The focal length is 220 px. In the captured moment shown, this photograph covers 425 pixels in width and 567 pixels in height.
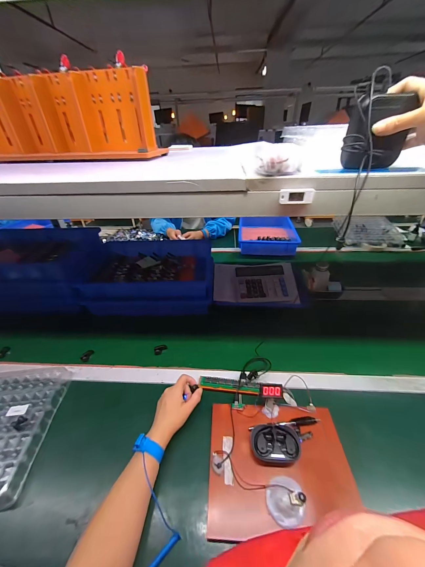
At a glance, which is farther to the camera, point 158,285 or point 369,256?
point 369,256

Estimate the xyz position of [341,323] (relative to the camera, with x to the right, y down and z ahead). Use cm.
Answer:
(52.1, 15.9, 88.9)

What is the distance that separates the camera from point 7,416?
18.06 inches

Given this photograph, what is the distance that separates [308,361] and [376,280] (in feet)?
1.720

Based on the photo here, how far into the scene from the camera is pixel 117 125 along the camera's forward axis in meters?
0.572

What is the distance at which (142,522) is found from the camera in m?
0.339

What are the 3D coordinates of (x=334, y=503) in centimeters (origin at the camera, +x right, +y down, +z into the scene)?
(19.6, 35.3, 35.5)

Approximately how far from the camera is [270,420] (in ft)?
1.482

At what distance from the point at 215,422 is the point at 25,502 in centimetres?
34.6

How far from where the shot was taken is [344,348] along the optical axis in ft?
2.910

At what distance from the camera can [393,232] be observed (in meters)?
1.085

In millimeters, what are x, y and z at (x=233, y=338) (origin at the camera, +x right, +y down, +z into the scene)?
(99, 260, 1053)

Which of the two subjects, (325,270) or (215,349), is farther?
(215,349)

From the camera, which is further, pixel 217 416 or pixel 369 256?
pixel 369 256

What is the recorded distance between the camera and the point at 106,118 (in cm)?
56.3

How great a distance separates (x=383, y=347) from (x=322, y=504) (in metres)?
0.621

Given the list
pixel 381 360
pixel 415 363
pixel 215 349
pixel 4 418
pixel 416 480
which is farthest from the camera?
pixel 215 349

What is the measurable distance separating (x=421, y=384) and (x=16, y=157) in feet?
3.693

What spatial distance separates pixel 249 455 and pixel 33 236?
1.056m

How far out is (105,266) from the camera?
31.24 inches

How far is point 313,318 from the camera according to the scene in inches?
37.78

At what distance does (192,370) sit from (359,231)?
1.057 metres

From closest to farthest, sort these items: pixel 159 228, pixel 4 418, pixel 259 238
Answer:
pixel 4 418, pixel 259 238, pixel 159 228
